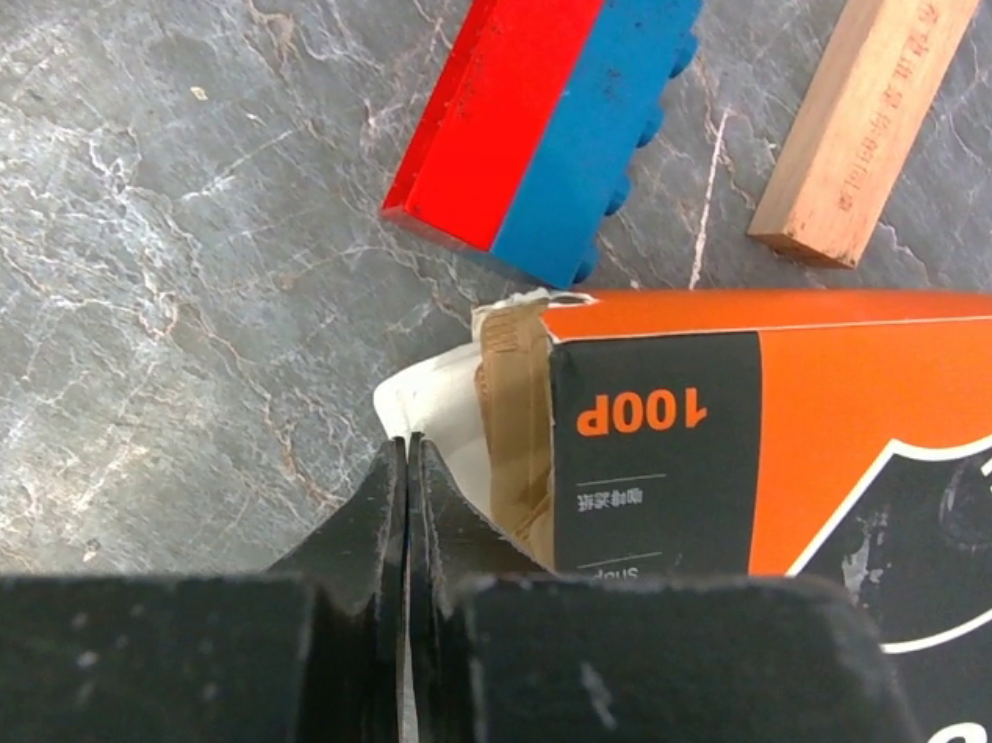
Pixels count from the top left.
Operator: Straight-line distance, gripper fingertips to the wooden block at [895, 38]?
Robot: approx. 15.4 cm
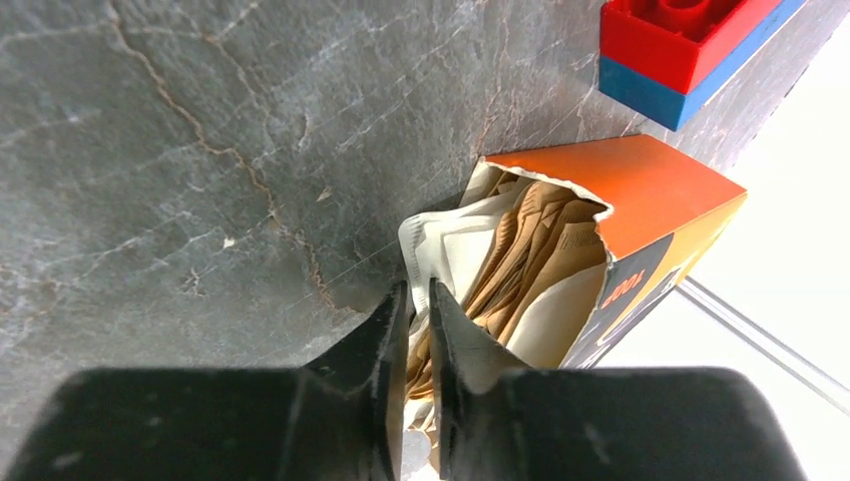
Operator: Straight-line distance, gripper fingertips to the orange box at [671, 200]?
Robot: approx. 9.6 cm
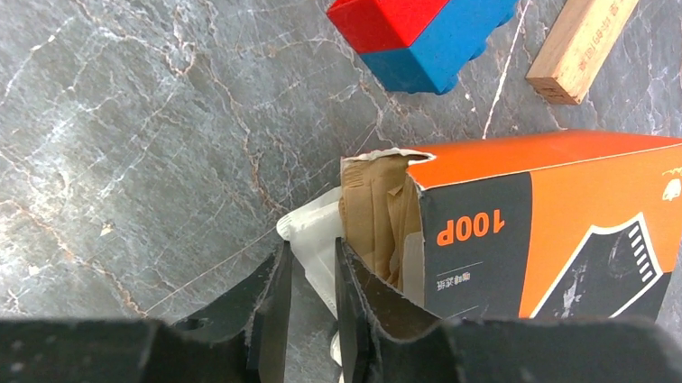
Operator: Straight-line distance, gripper fingertips to the orange box at [548, 211]?
Robot: approx. 8.2 cm
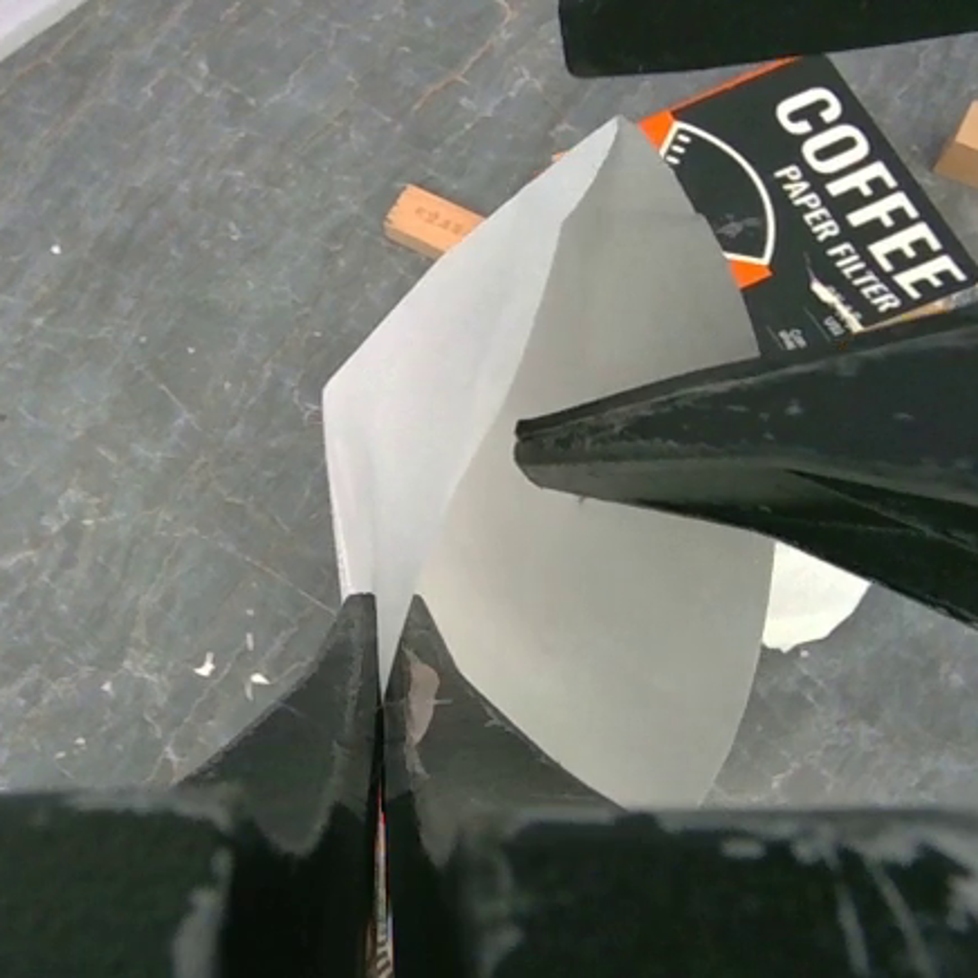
Operator: Straight-line distance, gripper fingertips to the wooden block at [431, 223]?
Robot: approx. 35.2 cm
